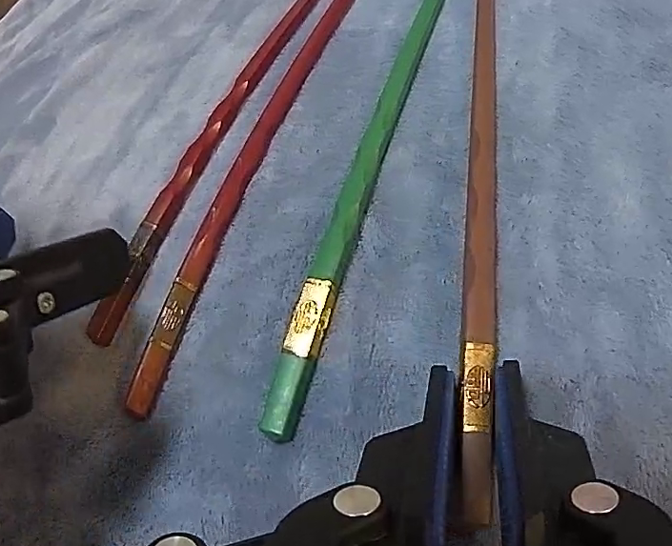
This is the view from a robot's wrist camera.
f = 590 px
Compute the depth of the surface at x=629, y=200 in camera coordinates. I need it in mm.
=> around 131 mm
Would the surface at x=169, y=212 be farther from the viewpoint than the surface at x=488, y=374? (Y/N)
=> Y
what is distance of the surface at x=94, y=459 to the camera
I need it in mm.
=> around 154 mm
